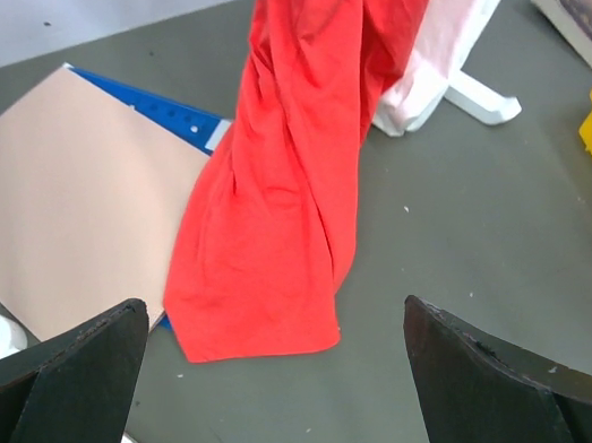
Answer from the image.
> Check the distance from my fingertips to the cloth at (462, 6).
339 millimetres
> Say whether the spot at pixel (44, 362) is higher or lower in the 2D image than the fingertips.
lower
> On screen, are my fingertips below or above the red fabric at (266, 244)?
below
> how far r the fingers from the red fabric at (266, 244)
210 millimetres
